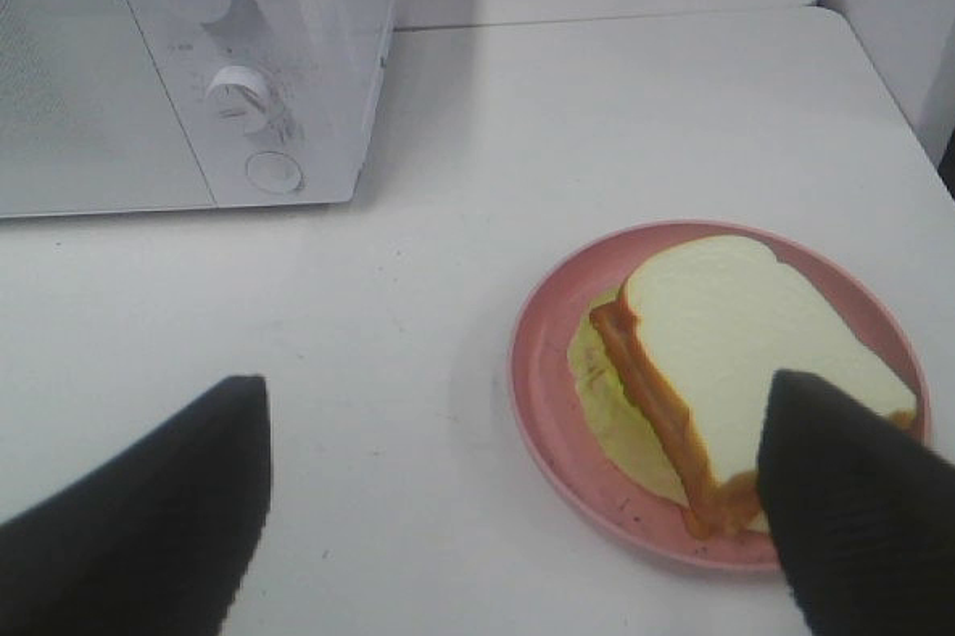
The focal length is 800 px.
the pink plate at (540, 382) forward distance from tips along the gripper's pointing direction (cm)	27.5
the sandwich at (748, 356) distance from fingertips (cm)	29.4
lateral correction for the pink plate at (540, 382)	right
